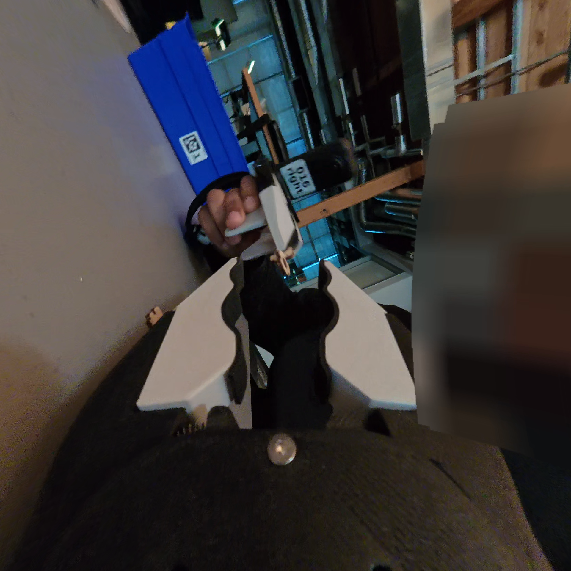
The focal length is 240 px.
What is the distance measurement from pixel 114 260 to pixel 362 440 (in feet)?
0.497

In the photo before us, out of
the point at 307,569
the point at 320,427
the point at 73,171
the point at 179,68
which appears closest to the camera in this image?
the point at 307,569

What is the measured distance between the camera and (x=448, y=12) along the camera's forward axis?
6.360 ft

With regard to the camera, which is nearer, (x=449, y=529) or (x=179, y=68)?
(x=449, y=529)

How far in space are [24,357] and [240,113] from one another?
205.7cm

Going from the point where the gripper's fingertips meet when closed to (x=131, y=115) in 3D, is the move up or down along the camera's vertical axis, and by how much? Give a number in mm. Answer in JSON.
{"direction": "up", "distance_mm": 175}

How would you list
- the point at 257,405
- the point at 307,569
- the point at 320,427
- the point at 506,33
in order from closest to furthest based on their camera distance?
1. the point at 307,569
2. the point at 320,427
3. the point at 257,405
4. the point at 506,33

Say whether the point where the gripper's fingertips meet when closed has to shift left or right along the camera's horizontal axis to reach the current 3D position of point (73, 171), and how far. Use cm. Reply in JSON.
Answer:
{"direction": "left", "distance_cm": 11.9}

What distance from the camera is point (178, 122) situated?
375 mm

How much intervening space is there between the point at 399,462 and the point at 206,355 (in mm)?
57

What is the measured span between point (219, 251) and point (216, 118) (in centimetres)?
22.8

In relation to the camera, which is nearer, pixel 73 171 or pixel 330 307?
pixel 330 307

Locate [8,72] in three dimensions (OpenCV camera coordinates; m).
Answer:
(-0.136, -0.104, 0.117)

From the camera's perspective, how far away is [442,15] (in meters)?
1.939

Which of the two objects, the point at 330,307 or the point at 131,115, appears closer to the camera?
the point at 330,307

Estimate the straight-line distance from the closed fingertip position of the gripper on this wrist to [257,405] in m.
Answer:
0.216

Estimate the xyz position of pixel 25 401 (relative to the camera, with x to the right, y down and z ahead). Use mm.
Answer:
(-78, 35, 72)

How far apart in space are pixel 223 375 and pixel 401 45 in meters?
3.283

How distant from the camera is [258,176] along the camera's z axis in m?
0.212

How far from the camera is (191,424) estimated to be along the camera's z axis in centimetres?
6.3

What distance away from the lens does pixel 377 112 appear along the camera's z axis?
12.047 feet

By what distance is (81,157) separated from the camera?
0.147 meters

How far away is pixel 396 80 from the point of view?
3098mm

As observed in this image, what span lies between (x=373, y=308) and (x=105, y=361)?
116mm

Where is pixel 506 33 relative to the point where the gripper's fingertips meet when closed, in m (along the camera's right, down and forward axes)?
(1.977, -2.245, 1.993)

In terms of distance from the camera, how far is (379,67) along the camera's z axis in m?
3.297

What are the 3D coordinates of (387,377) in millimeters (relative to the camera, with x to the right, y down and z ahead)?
(29, 27, 69)
